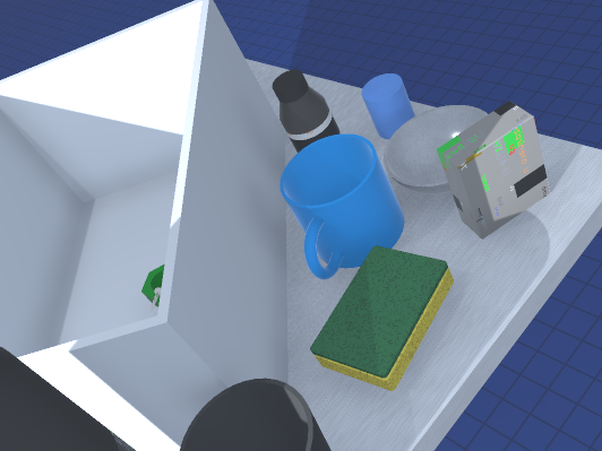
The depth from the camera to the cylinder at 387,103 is 670 mm.
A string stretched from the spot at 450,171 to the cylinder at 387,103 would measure 154 mm.
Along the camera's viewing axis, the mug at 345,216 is 565 mm out.
